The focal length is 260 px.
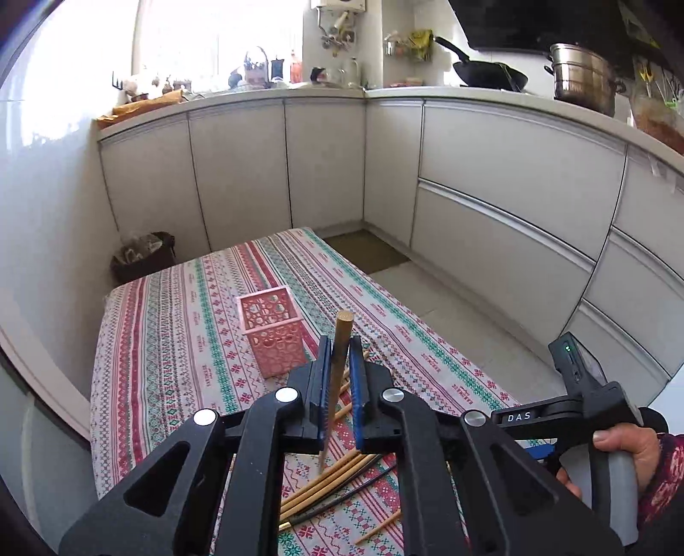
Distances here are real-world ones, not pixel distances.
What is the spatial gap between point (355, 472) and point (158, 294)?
532 millimetres

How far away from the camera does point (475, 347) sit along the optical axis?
783 mm

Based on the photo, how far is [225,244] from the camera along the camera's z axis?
1.115 meters

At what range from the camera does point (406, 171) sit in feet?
3.333

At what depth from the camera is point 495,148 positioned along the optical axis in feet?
2.055

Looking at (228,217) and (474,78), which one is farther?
(228,217)

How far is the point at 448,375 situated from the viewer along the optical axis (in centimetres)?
34.7

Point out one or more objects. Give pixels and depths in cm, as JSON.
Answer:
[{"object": "table", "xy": [170, 342], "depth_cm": 39.0}]

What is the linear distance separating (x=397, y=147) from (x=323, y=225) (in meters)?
0.546

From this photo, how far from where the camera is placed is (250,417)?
0.062m

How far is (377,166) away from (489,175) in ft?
1.983

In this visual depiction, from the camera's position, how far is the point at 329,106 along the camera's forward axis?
1.006 metres

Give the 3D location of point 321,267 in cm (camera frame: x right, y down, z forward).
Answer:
(-4.7, -2.9, 59.6)

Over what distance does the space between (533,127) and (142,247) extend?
4.551ft

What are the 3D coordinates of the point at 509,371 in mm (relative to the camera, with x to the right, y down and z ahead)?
(537, 294, 685)

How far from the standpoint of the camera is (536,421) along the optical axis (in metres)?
0.141

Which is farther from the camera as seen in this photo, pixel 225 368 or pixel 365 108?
pixel 365 108

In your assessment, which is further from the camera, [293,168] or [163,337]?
[293,168]
